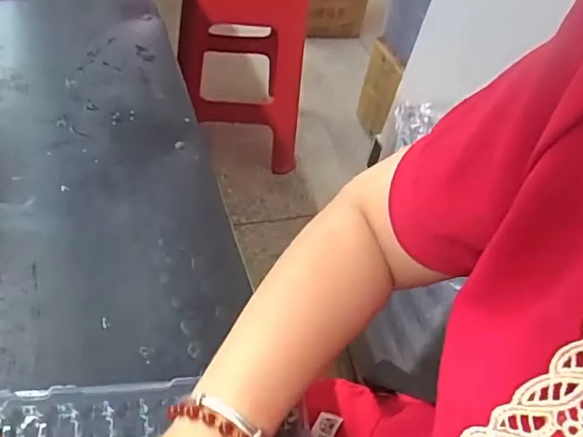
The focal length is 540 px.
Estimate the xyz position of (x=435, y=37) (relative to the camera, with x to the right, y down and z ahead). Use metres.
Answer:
(0.306, -0.391, 1.347)

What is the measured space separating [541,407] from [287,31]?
48.23 inches

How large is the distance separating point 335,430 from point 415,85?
3.587 ft

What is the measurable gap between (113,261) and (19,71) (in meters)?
0.315

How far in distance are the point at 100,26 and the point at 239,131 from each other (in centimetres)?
87.2

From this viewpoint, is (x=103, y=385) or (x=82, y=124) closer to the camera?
(x=103, y=385)

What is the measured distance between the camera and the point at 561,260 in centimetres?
23.6

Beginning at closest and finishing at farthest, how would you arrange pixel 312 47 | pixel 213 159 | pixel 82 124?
pixel 82 124 → pixel 213 159 → pixel 312 47

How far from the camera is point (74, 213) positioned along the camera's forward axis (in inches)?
18.49

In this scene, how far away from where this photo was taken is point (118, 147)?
54.1 centimetres

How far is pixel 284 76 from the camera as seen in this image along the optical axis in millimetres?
1413

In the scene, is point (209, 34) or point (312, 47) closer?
point (209, 34)

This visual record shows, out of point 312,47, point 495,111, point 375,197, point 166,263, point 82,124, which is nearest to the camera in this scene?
point 495,111

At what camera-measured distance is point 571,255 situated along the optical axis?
9.18 inches

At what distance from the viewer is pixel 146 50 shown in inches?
25.89

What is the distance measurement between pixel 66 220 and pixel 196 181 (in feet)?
0.404

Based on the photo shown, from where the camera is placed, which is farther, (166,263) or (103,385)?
(166,263)

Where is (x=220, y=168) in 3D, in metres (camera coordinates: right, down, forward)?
(-0.213, -0.134, 1.558)

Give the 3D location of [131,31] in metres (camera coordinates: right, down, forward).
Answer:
(-0.201, -0.224, 0.679)

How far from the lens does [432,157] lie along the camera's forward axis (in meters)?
0.315

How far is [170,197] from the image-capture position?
48.6cm

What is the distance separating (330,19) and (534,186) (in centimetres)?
200.0

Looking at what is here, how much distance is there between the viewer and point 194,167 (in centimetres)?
52.1
